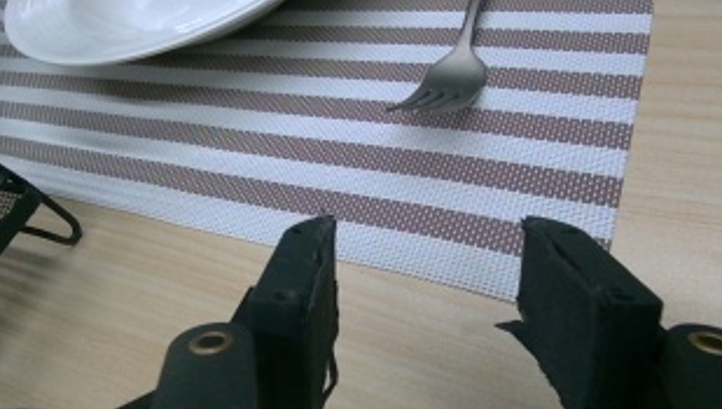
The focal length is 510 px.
[request] Find the distance between point (232, 108) and the camera. Answer in meters.
[reply] 0.228 m
[request] For this image, determine the depth of point (657, 125). Answer in meters.
[reply] 0.162 m
[request] Estimate how far from the lens the fork at (463, 61) is. Answer in meters.
[reply] 0.200 m
[request] If I'm looking through this camera, how far away is point (262, 258) (meters)?
[reply] 0.176 m
[request] For this image, determine the depth of point (648, 365). Answer in meters.
[reply] 0.068 m
[request] Could you tell me how far apart the fork at (463, 61) and point (648, 365) really are (meters)?
[reply] 0.153 m
[request] does point (113, 82) sit closer to the lens than point (655, 162) does
Yes or no?
[reply] no
